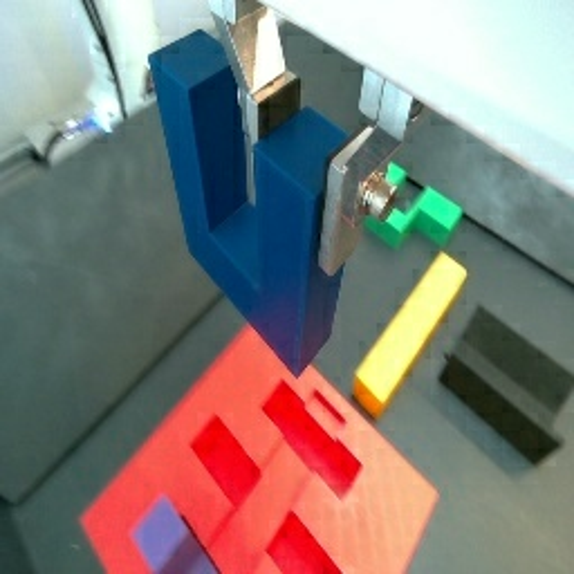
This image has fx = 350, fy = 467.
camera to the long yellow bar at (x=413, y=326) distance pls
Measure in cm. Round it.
43cm.
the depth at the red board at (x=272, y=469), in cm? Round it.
34cm.
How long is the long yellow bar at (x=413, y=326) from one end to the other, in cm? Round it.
20cm.
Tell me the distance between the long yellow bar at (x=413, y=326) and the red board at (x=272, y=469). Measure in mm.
216mm.
